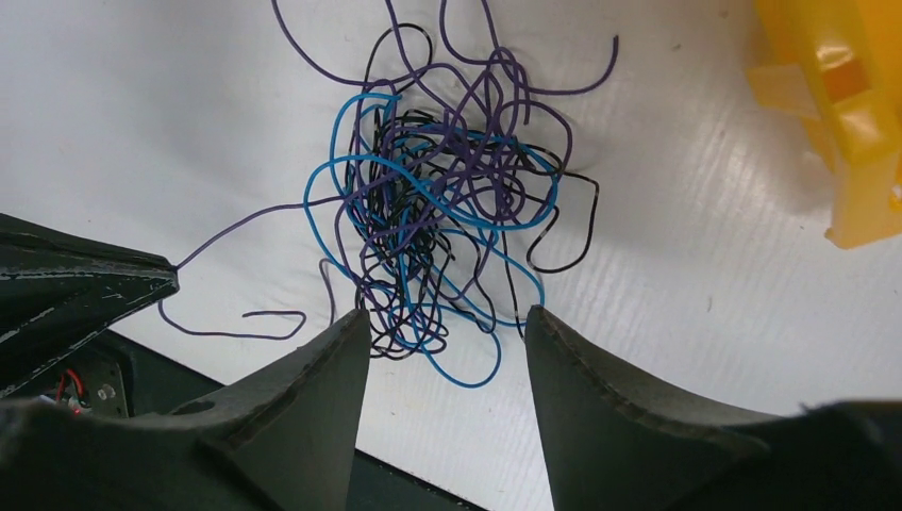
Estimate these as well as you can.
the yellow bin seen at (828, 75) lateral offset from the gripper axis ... Right by 8.2 centimetres.
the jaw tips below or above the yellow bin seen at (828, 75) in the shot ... Below.
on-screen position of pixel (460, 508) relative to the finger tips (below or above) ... Below.
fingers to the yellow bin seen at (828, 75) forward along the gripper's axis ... 0.8 centimetres.
